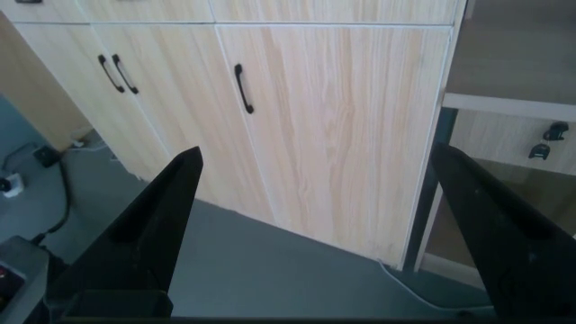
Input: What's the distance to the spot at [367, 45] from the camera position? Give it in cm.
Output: It's roughly 48.1 cm from the lens.
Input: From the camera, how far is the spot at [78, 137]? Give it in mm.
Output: Around 1594 mm.
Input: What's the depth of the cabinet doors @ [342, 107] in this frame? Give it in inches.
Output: That's 22.9 in.
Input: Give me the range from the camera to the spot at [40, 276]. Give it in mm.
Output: 862 mm.
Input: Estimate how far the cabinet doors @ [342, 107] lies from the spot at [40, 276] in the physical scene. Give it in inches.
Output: It comes to 38.5 in.
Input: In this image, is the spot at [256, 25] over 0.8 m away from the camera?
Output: No.
